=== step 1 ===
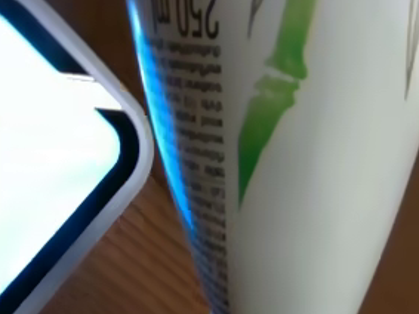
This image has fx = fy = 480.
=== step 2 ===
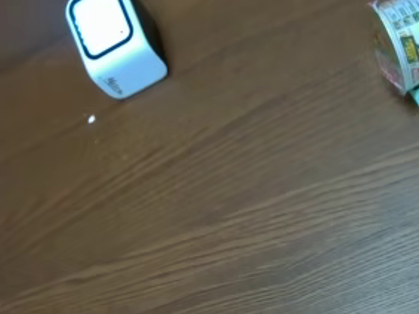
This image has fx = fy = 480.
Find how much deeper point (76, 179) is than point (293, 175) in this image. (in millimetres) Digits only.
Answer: 151
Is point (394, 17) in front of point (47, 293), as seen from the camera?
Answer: yes
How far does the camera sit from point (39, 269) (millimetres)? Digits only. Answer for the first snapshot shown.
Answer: 153
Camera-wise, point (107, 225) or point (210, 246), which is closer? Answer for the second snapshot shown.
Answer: point (210, 246)
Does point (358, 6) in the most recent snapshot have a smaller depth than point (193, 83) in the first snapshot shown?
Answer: no
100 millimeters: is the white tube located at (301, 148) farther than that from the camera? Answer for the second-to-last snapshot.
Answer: no
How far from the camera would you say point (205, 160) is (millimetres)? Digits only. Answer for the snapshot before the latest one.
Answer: 62
